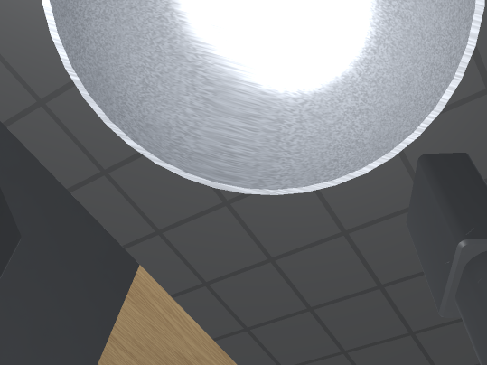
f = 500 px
Query: Measure the sideways offset of the spot at pixel (187, 301) from the jaws. Roughly is fine.
Result: 4 cm left
Query: Along the direction of approach, how far does the bowl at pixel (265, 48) lie ahead of the tips? Roughly is fine.
Result: about 15 cm
Query: does the spot at pixel (182, 24) fall within 20 cm of gripper tips
Answer yes or no.
Result: yes
Query: How far ahead of the fingertips, along the approach axis, is the spot at pixel (187, 301)? Roughly is fine.
Result: about 15 cm
Query: Lateral offset direction of the bowl relative to the TCP: left or right?
Result: right
